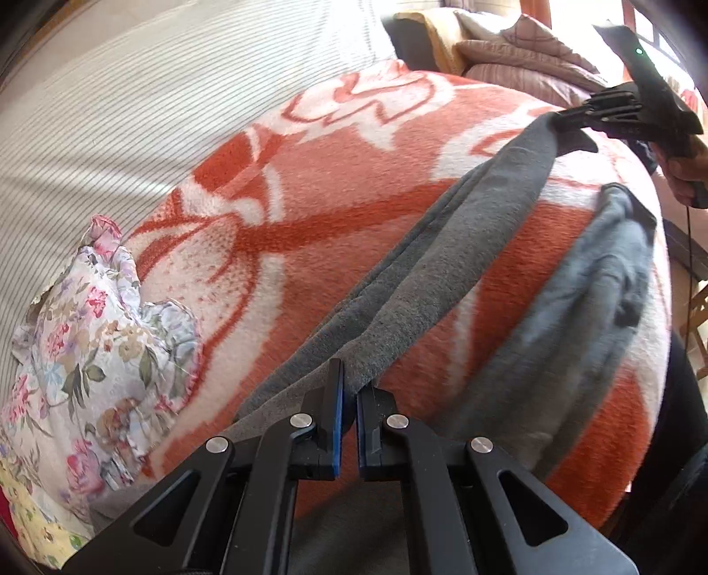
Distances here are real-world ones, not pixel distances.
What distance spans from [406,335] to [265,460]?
8.4 cm

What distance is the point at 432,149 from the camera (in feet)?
1.105

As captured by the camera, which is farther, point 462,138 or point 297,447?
point 462,138

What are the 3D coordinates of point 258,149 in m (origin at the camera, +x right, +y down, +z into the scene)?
(-0.163, -0.265, 0.419)

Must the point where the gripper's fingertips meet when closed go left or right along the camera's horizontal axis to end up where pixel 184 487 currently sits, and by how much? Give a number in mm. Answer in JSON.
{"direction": "left", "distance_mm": 43}

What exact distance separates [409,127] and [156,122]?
1.305 feet

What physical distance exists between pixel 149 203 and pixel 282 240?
9.39 inches

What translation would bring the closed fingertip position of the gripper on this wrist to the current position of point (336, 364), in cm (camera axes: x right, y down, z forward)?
(-0.5, -0.7, -1.9)

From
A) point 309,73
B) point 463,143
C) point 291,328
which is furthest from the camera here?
point 309,73

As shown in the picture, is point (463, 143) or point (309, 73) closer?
point (463, 143)

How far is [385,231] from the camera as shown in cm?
29.0

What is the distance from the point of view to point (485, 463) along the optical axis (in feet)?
0.184

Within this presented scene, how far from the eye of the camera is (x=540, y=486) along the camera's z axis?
0.146 ft

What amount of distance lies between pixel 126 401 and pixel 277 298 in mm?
225

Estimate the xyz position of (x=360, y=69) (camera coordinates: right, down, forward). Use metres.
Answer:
(0.029, -0.560, 0.496)

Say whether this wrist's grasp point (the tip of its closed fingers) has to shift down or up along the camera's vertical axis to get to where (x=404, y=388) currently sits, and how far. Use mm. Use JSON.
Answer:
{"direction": "down", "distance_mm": 39}

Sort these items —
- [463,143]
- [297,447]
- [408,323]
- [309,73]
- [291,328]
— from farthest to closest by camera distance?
[309,73] > [463,143] > [291,328] > [408,323] > [297,447]

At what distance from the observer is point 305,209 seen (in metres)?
0.329

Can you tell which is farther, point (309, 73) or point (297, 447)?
point (309, 73)

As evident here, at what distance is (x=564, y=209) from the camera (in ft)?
0.769

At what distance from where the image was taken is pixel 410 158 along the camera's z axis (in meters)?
0.336

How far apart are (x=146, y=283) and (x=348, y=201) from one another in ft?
1.037

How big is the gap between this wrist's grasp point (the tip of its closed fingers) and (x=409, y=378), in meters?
0.100

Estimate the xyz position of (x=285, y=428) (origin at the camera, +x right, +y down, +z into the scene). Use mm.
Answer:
(-19, 39, 73)

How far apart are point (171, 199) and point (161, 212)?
0.026 m

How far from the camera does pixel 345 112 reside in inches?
17.49

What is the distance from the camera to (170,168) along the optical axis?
1.051 feet
